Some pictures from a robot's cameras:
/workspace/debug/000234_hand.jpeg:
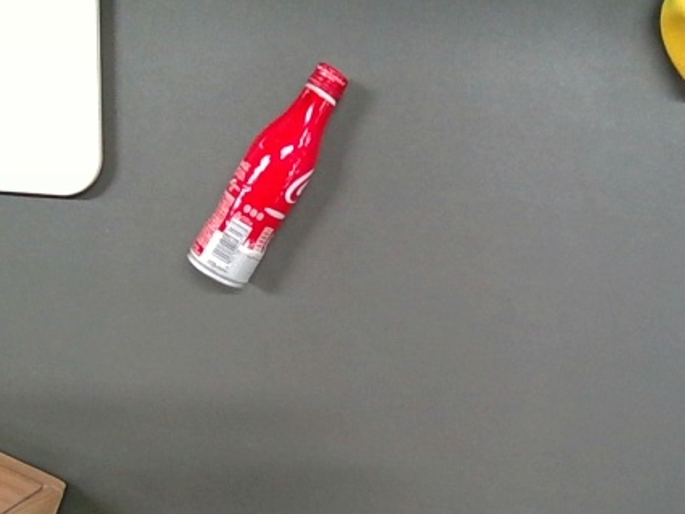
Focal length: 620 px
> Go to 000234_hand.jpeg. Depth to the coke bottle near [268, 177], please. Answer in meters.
0.478 metres.
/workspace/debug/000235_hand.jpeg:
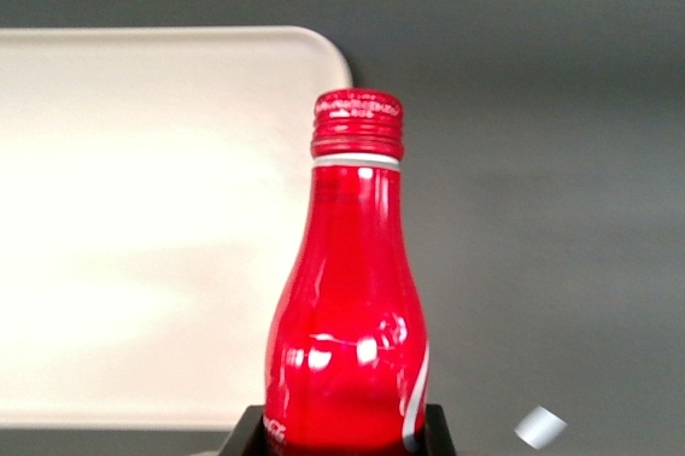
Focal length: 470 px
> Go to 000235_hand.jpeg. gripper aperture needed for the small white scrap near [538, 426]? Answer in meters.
Maybe 0.031 metres.
